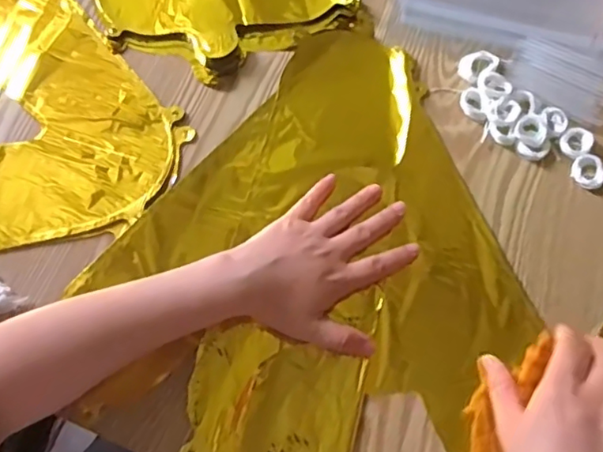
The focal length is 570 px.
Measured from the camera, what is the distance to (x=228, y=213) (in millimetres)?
484

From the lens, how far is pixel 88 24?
54.8 centimetres

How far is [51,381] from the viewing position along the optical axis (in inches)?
14.53

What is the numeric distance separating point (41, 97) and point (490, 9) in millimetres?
450

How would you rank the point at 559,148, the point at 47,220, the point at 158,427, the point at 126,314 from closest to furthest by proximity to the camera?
the point at 126,314
the point at 158,427
the point at 47,220
the point at 559,148

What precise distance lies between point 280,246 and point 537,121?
25.8 cm

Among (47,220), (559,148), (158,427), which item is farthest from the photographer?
(559,148)

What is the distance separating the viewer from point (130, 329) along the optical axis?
0.386 m

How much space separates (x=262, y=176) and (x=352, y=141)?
0.087 meters

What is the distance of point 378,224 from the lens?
1.565ft

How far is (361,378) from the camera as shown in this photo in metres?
0.450

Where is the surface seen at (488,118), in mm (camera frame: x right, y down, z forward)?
(163, -96, 524)

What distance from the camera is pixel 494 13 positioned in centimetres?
58.3

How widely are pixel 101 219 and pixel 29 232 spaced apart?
0.212 feet

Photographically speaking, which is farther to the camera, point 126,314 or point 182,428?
point 182,428

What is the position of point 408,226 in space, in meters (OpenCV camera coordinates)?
(0.087, -0.001, 0.498)

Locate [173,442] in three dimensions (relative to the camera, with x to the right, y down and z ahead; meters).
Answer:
(-0.096, 0.157, 0.425)

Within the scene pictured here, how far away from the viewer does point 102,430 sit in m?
0.425

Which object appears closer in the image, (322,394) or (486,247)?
(322,394)

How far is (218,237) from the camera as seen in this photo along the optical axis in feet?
1.562

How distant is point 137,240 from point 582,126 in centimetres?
39.9

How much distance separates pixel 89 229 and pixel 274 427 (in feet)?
0.719
